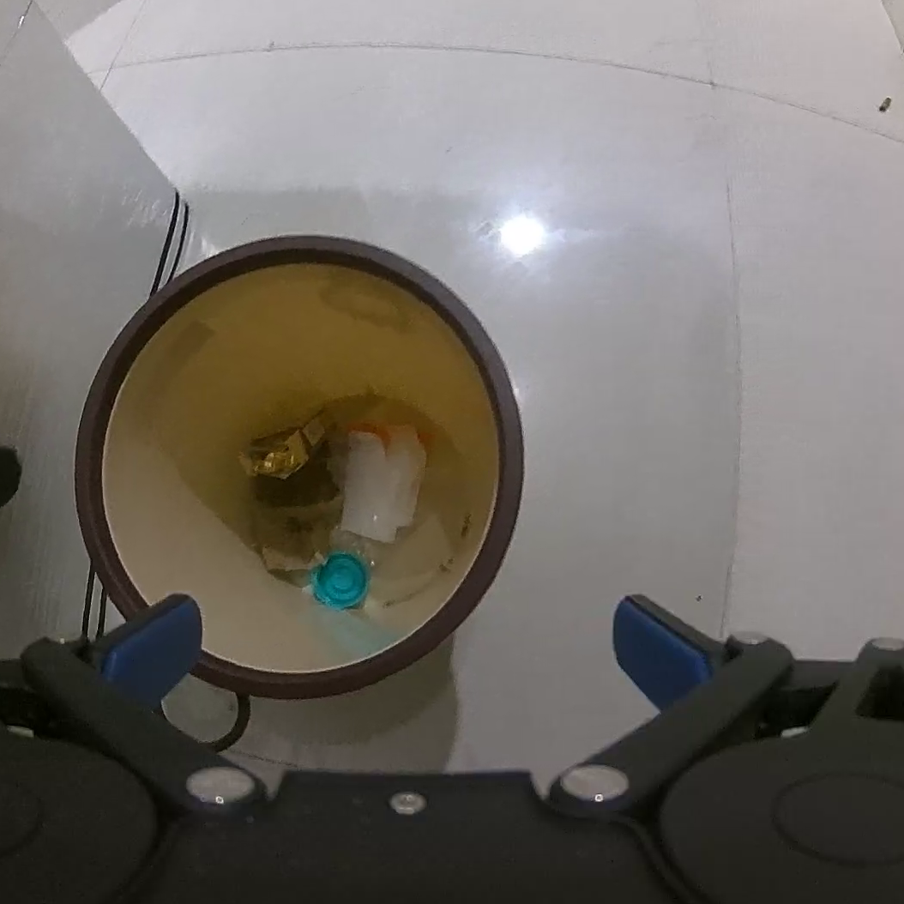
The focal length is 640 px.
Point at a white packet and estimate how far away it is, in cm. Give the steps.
Pixel: (382, 487)
Opposite edges: (367, 541), (390, 427)
Apparent size = √((390 - 367)² + (541 - 427)²) = 116 px
Actual size ≈ 9.9 cm
Depth = focal length · actual size / apparent size = 640 · 9.9 / 116 = 54.6 cm
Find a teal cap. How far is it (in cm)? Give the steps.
Pixel: (341, 580)
Opposite edges: (306, 576), (370, 584)
Apparent size = √((370 - 306)² + (584 - 576)²) = 64 px
Actual size ≈ 5.7 cm
Depth = focal length · actual size / apparent size = 640 · 5.7 / 64 = 57.0 cm
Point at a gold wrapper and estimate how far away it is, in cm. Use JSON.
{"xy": [280, 453], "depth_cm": 51.3}
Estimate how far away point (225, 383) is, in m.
0.446
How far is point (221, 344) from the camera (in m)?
0.405
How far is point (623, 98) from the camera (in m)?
0.630
